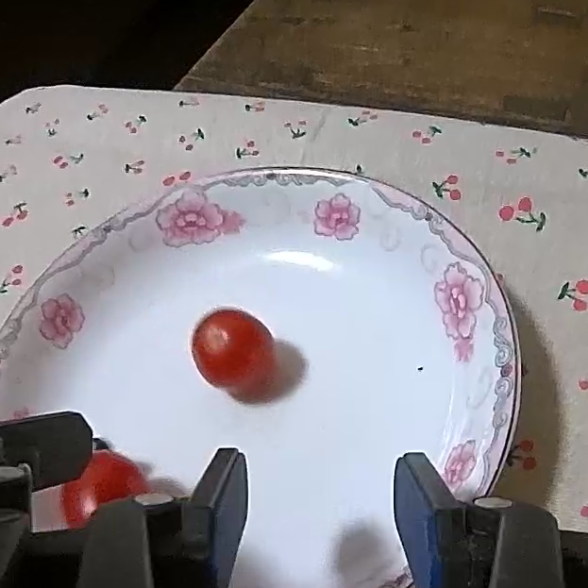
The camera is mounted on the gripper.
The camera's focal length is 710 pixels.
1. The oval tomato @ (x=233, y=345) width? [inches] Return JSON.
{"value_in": 1.1}
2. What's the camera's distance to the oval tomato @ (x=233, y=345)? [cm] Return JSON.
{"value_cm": 23.5}
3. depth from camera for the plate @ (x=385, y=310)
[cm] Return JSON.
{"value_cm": 25.1}
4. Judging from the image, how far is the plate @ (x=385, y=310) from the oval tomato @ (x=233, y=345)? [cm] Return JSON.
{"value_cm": 5.6}
